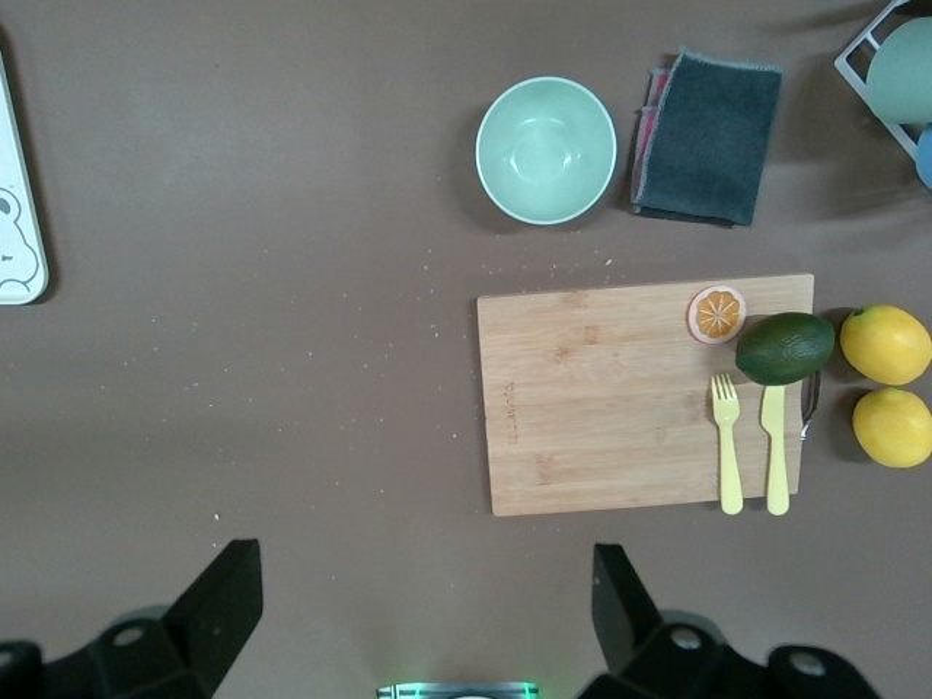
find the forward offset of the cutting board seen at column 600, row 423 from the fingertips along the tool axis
The cutting board: 16.1 in.

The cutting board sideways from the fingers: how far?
5.9 in right or so.

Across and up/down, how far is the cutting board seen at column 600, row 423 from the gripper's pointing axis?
Go 5.9 in right and 2.4 in down.

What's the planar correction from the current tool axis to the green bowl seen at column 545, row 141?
Move the gripper 3.3 in right and 8.2 in up.

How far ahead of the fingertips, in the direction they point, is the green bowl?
The green bowl: 14.8 in.

